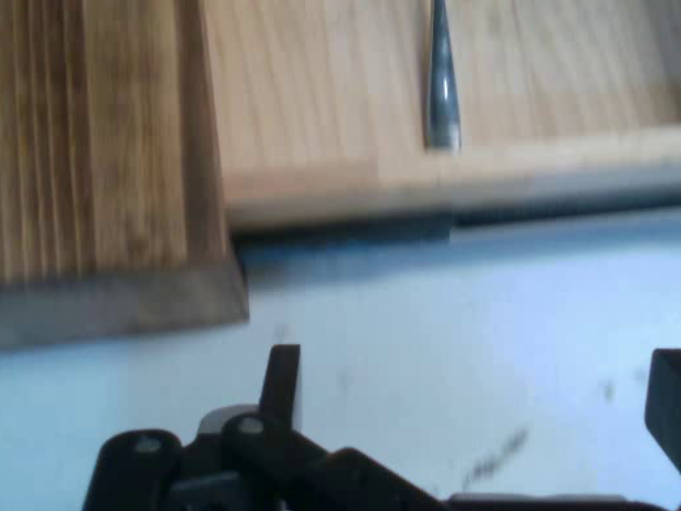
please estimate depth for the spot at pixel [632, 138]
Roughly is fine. That's 0.34 m.
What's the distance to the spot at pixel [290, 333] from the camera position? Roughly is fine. I'd say 0.43 m.
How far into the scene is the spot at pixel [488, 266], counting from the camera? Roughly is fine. It's 0.45 m away.
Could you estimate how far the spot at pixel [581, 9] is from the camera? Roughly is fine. 0.47 m.
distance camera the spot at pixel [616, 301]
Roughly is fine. Looks like 0.44 m.
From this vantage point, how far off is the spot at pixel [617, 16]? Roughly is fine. I'd say 0.47 m.
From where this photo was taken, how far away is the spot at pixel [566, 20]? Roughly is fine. Roughly 0.47 m.
